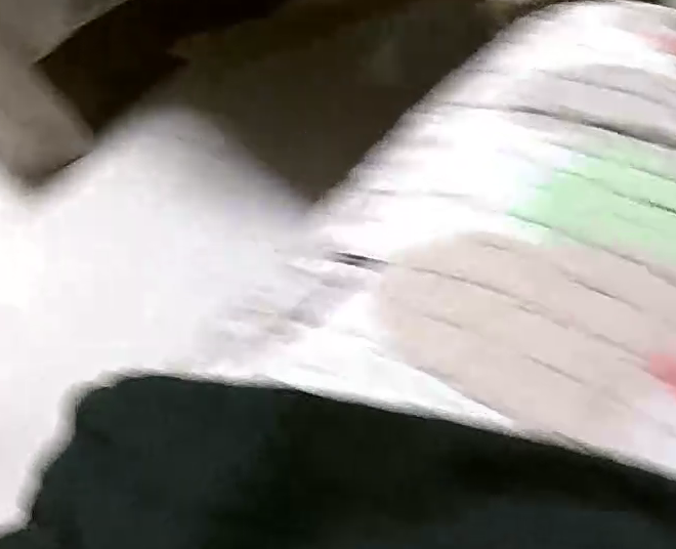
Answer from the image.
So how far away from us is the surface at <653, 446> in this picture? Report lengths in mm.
roughly 195 mm
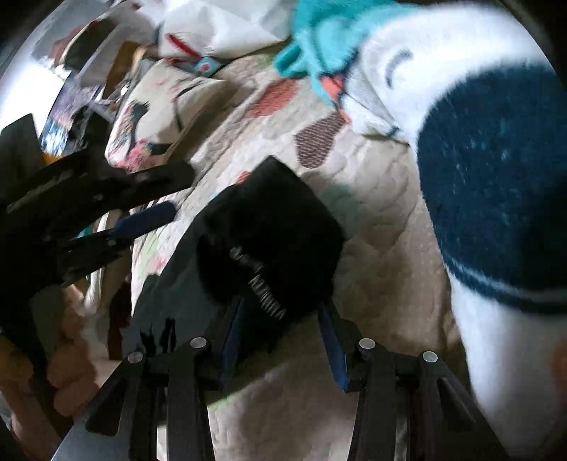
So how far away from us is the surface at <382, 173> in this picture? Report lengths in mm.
roughly 153 mm
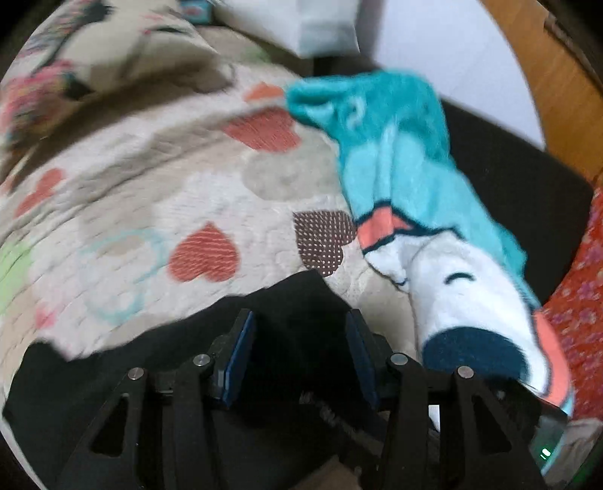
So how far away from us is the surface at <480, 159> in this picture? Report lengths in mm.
roughly 243 mm
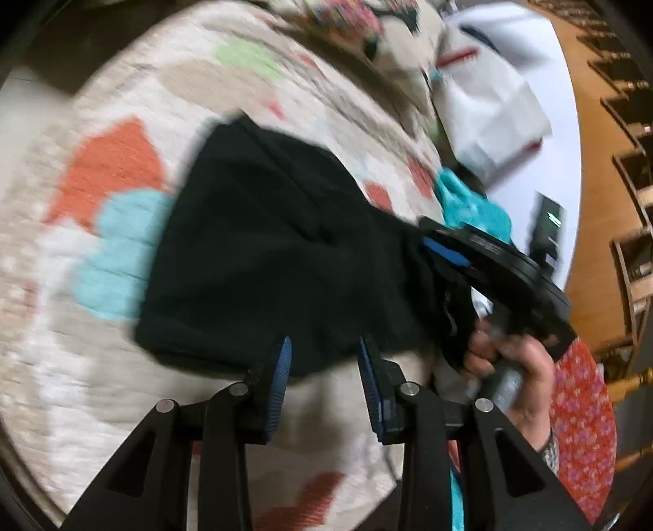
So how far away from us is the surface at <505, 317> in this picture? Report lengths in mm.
roughly 183 mm
